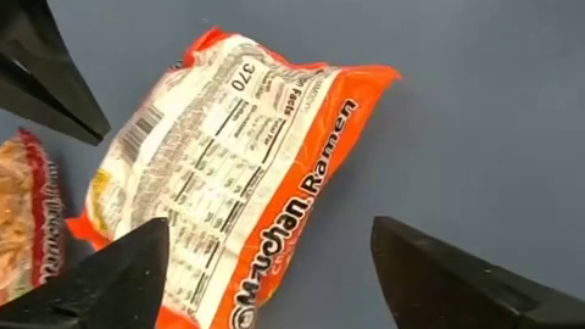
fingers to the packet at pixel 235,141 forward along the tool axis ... 0.057 metres
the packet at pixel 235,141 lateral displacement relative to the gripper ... left 0.013 metres
